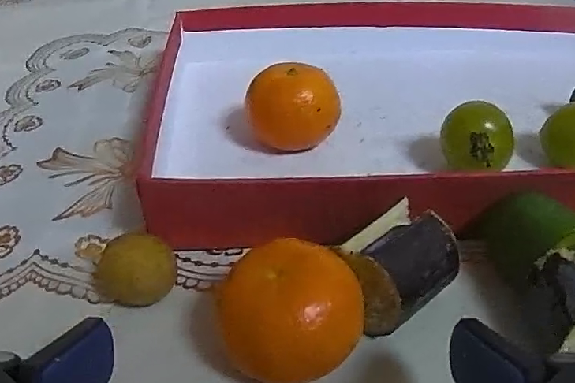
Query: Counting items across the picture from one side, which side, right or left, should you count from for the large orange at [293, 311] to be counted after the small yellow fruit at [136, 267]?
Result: left
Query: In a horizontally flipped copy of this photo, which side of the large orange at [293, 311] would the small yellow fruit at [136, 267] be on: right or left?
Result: right
